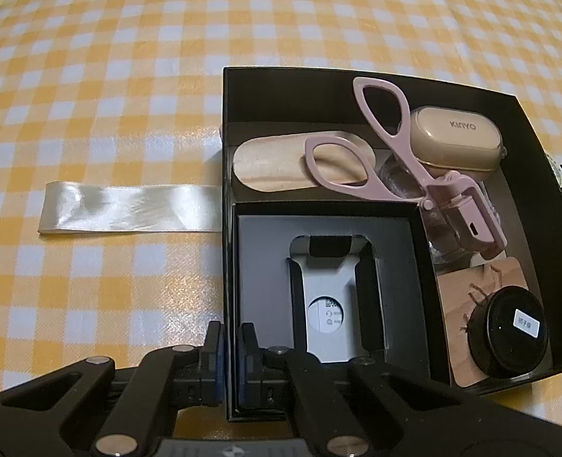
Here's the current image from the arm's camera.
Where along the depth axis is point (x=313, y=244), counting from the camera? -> Maybe 20.0cm.
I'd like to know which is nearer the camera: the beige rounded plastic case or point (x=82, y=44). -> The beige rounded plastic case is closest.
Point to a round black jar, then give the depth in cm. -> (x=508, y=338), 17.8cm
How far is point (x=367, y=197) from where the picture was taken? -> 21.6cm from the camera.
